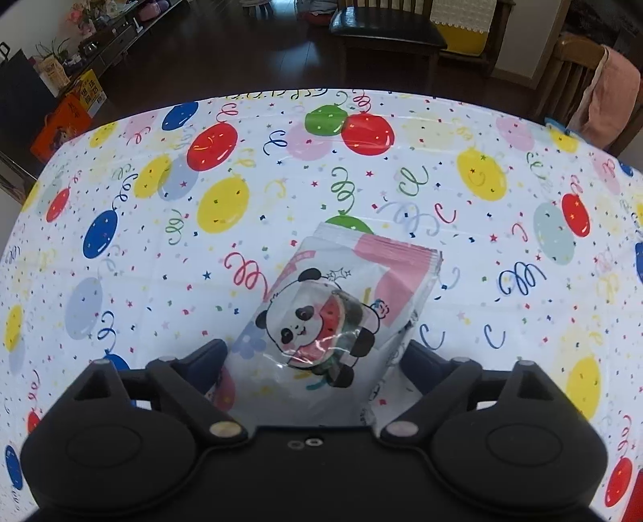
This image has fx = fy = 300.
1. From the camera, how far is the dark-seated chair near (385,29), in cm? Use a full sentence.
The dark-seated chair near (385,29) appears at a camera distance of 81.8 centimetres.
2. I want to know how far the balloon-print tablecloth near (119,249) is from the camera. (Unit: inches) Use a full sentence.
The balloon-print tablecloth near (119,249) appears at a camera distance of 7.5 inches.
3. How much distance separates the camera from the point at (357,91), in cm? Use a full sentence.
In this image, the depth of the point at (357,91) is roughly 22.3 centimetres.
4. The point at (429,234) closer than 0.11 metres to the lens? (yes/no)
No.
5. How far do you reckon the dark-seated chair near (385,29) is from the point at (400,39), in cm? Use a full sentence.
The vector from the dark-seated chair near (385,29) to the point at (400,39) has a length of 10.3 centimetres.
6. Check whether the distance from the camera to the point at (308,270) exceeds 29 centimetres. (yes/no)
No.
